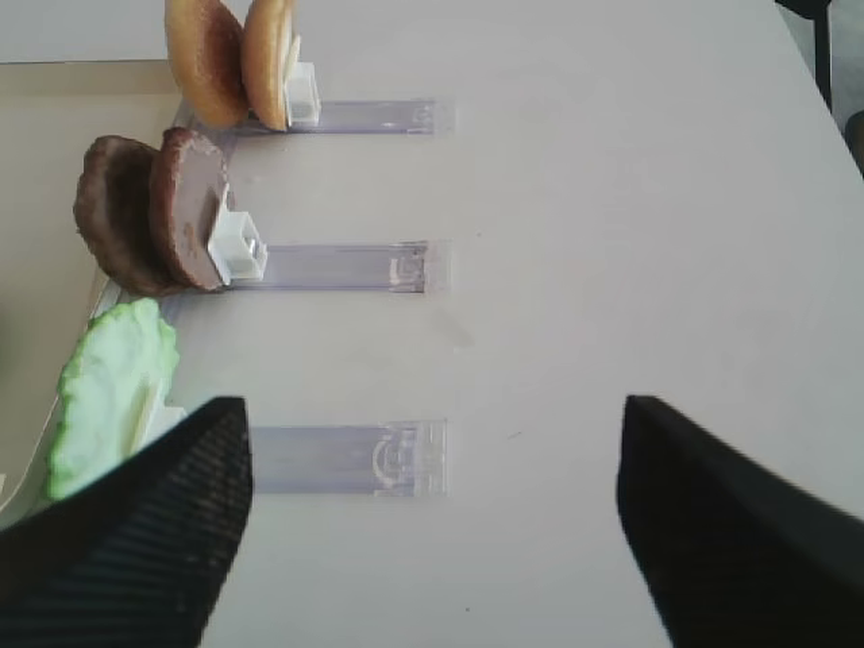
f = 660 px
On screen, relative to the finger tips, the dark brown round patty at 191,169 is higher.
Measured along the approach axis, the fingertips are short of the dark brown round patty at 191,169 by 24.9 cm.
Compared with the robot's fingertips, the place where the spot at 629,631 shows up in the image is lower.
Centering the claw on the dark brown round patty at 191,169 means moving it 12.8 cm left and 0.5 cm up.
